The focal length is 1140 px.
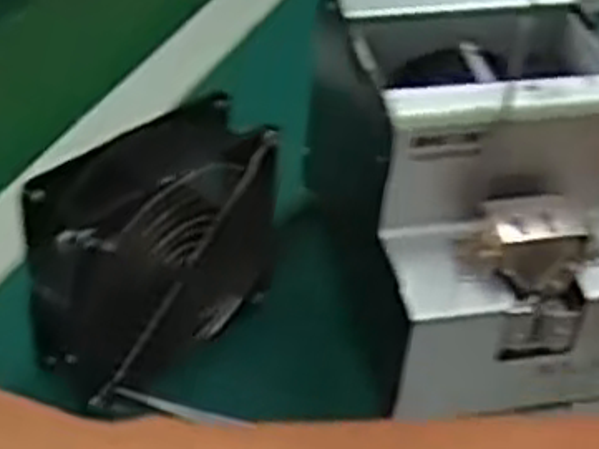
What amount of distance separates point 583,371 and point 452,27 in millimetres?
178

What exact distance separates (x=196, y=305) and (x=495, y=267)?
0.150 meters

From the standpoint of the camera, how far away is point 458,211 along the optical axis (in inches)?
20.68

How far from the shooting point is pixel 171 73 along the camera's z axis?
1034mm

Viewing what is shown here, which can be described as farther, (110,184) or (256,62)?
(256,62)

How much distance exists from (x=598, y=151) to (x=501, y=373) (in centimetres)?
11.1

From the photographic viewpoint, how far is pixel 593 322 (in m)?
0.519

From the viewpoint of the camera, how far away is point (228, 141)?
1.703 ft

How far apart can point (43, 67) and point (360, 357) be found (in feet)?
1.842

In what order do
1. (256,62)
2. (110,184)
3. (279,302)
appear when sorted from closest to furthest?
1. (110,184)
2. (279,302)
3. (256,62)

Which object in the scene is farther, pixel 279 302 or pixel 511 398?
pixel 279 302

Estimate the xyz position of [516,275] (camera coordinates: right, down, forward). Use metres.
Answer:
(0.096, 0.022, 0.503)

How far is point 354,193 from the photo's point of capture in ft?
2.016

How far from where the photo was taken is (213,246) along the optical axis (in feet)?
1.790

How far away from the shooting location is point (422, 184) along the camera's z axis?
0.513 metres

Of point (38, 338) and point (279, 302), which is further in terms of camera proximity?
point (279, 302)

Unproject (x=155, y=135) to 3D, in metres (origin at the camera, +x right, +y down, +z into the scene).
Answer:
(-0.065, -0.040, 0.509)

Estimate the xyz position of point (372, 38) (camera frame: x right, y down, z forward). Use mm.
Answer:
(35, -90, 545)

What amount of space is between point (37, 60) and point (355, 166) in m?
0.548

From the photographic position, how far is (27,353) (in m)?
0.553

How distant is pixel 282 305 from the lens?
0.607 m

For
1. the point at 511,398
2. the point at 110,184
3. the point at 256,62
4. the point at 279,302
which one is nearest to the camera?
the point at 110,184

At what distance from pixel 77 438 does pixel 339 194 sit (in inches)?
11.60
